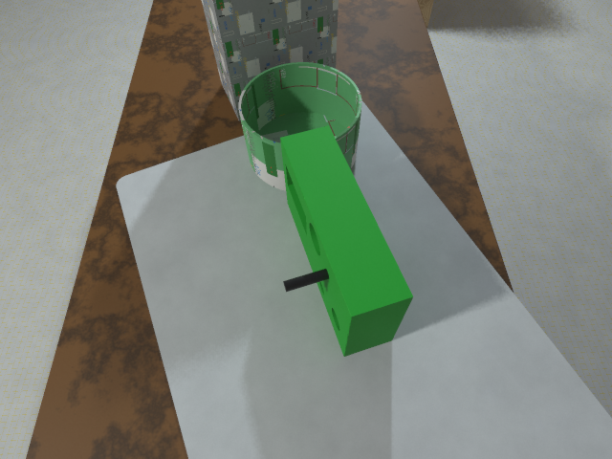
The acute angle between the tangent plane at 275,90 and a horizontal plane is 90 degrees.
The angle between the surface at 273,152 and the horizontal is 90 degrees.
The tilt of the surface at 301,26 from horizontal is 90 degrees.
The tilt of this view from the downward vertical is 32 degrees.
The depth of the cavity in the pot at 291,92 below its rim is 8.2 cm.
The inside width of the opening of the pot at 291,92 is 14.4 cm.
